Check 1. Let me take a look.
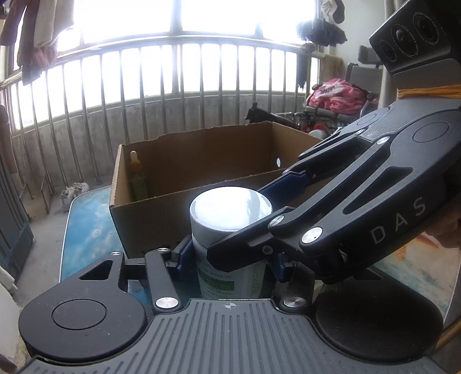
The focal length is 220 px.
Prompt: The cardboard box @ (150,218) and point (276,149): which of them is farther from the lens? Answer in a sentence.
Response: In this photo, of the cardboard box @ (150,218) and point (276,149), the more distant one is point (276,149).

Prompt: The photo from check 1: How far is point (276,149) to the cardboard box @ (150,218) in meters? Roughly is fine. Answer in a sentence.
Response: The real-world distance between point (276,149) and the cardboard box @ (150,218) is approximately 0.3 m.

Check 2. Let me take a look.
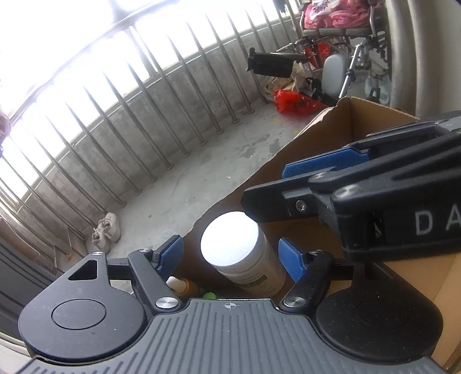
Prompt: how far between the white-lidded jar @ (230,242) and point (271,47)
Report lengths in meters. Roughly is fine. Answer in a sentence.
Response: The segment joining the white-lidded jar @ (230,242) and point (271,47) has a length of 1.6 m.

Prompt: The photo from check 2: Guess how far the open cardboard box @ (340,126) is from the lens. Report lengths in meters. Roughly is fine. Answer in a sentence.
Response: Seen from the camera, the open cardboard box @ (340,126) lies at a depth of 0.2 m.

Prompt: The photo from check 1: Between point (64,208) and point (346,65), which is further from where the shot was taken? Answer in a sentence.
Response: Seen from the camera, of point (346,65) and point (64,208) the further one is point (346,65).

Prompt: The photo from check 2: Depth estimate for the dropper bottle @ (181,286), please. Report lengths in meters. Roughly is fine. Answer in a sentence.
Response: The dropper bottle @ (181,286) lies at roughly 0.2 m from the camera.

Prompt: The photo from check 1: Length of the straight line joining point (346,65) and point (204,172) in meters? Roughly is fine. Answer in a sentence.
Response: The distance separating point (346,65) and point (204,172) is roughly 1.9 m.

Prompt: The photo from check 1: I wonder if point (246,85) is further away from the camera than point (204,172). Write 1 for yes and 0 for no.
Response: 1

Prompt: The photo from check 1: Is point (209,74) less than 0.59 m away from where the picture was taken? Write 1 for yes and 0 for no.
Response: 0

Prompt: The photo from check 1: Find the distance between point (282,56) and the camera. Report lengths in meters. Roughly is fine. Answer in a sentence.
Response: Point (282,56) is at a depth of 1.5 m.

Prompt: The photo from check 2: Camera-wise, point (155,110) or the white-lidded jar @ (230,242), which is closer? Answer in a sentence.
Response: Between point (155,110) and the white-lidded jar @ (230,242), the one more in the foreground is the white-lidded jar @ (230,242).

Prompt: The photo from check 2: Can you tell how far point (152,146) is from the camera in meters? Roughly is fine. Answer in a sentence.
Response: The camera sees point (152,146) at a depth of 1.3 m.

